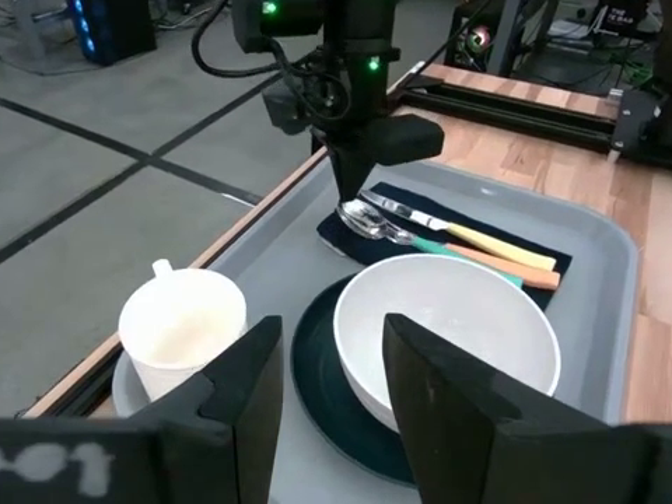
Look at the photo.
Say the depth of the spot at pixel (268, 248). Tell me briefly.
Answer: Looks like 0.48 meters.
Say the depth of the spot at pixel (233, 238). Tell me briefly.
Answer: Looks like 0.48 meters.
Say the depth of the spot at pixel (640, 59). Tell me briefly.
Answer: Looks like 2.90 meters.
Say the depth of the spot at pixel (529, 72). Tell me briefly.
Answer: Looks like 2.72 meters.
Say the depth of the spot at pixel (179, 70). Tell me briefly.
Answer: Looks like 3.01 meters.
Say the depth of the spot at pixel (293, 87). Tell me briefly.
Answer: Looks like 0.36 meters.
Is the spot at pixel (588, 59) less than 1 meter from the camera?
Answer: no
If you stretched a string from the spot at pixel (588, 59) straight to the spot at pixel (268, 248), how long would it be? Tell me briefly.
Answer: 3.11 meters or so.
